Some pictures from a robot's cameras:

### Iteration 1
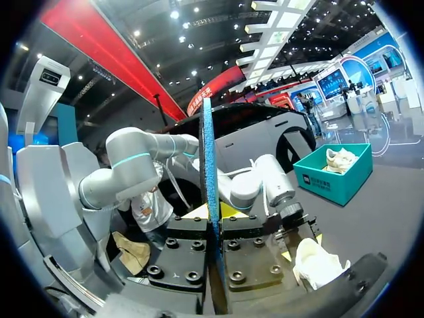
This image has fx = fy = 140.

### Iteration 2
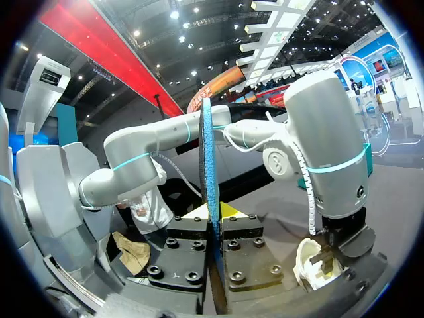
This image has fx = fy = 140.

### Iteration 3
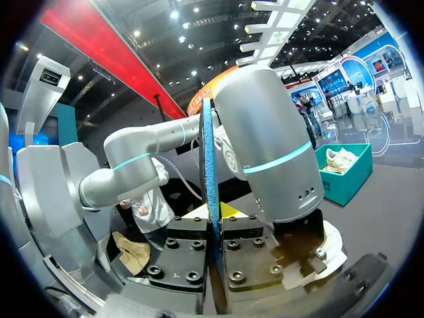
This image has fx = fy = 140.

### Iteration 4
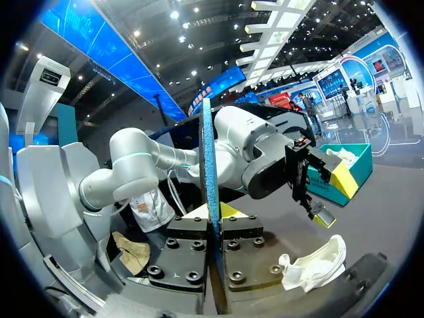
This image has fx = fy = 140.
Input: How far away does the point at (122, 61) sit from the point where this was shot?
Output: About 3.52 m.
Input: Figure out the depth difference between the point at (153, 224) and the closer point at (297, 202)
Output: I'd say 0.46 m.
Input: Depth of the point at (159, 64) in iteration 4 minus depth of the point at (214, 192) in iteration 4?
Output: My estimate is 4.49 m.
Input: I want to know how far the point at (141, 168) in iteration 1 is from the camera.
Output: I'd say 0.33 m.
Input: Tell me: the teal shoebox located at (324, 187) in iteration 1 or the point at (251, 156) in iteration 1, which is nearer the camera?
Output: The teal shoebox located at (324, 187) in iteration 1, I think.
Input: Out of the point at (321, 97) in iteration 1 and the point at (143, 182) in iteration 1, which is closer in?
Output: Should be the point at (143, 182) in iteration 1.
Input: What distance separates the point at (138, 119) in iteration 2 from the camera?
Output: 5.79 m, roughly.
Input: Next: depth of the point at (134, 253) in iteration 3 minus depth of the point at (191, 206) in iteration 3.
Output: Something like -1.52 m.
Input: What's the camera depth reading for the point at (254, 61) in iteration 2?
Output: Estimated at 5.48 m.
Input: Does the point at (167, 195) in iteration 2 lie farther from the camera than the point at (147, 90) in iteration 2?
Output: no
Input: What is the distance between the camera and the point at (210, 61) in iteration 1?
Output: I'd estimate 5.07 m.
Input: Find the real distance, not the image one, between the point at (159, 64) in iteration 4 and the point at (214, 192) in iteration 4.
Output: Somewhere around 6.20 m.
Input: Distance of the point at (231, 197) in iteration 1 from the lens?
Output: 0.45 m.
